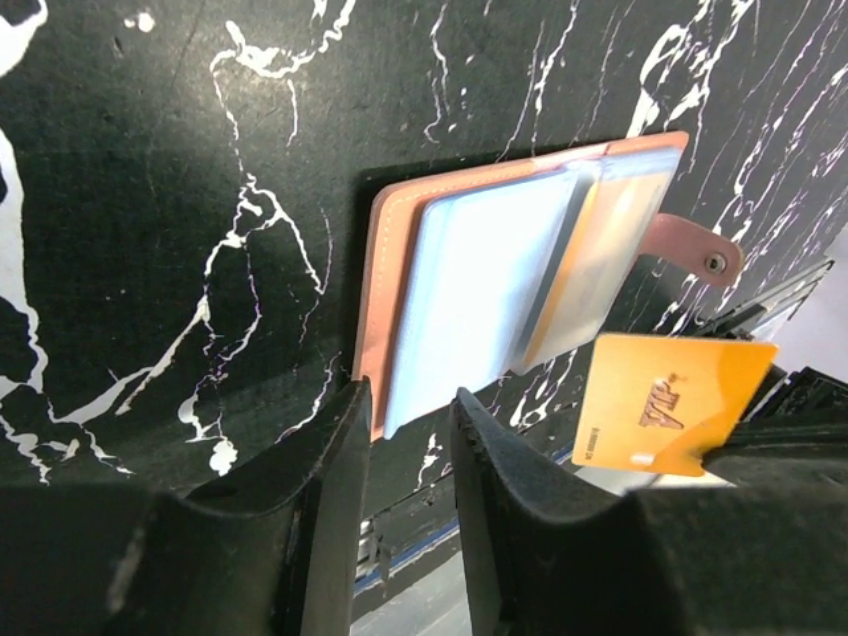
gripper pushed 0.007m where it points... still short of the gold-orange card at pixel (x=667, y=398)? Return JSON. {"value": true}
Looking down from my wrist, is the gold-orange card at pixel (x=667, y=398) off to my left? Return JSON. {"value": false}
